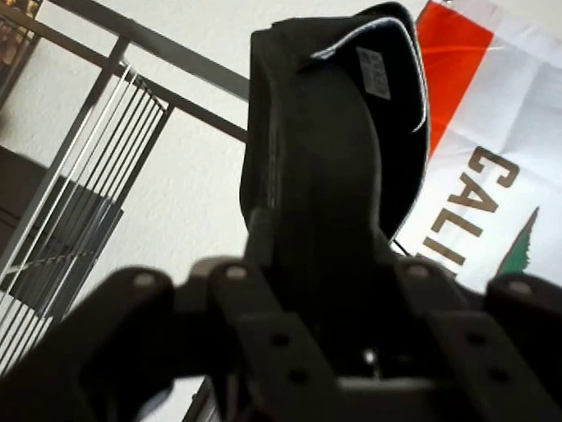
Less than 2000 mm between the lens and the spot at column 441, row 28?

yes

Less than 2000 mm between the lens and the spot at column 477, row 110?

yes

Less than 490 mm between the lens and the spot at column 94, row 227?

no

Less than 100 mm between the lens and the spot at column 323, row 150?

no

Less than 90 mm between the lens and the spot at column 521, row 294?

no

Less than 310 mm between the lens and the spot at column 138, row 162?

no

